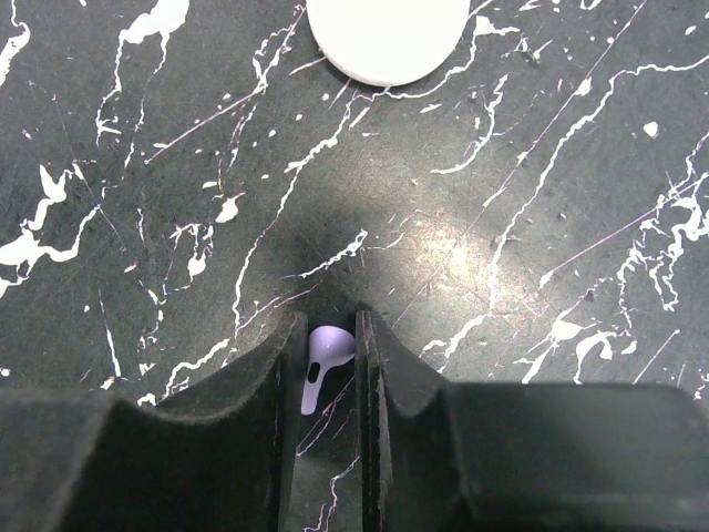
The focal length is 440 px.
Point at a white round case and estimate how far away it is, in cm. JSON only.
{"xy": [387, 39], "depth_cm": 13.1}
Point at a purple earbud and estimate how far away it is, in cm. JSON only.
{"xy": [328, 353], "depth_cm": 14.3}
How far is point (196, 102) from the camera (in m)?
0.148
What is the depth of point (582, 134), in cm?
14.7
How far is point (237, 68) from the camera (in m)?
0.147
